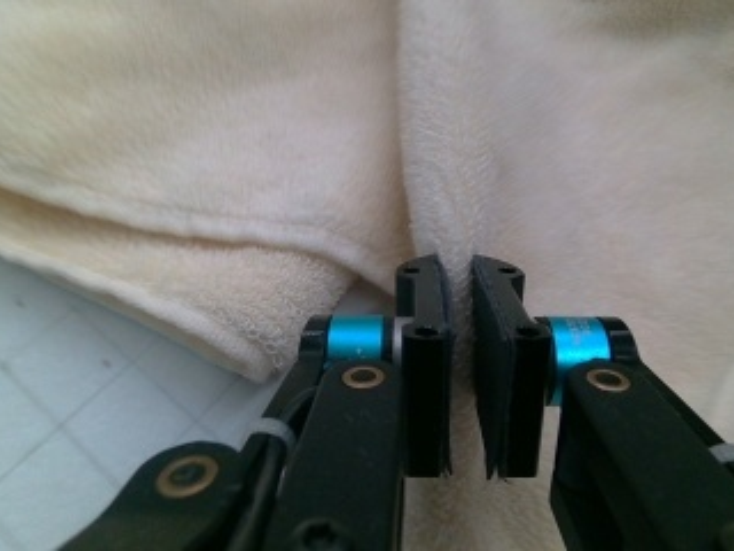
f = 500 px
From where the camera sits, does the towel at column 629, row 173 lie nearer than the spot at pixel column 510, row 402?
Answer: Nope
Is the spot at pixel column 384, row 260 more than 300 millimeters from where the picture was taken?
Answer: Nope
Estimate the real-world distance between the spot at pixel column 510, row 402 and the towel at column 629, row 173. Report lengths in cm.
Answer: 11.7 centimeters
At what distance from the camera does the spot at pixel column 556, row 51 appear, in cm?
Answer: 18.3 centimeters
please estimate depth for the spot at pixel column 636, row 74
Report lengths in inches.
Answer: 7.1 inches
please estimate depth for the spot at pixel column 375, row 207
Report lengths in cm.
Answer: 13.8 centimeters
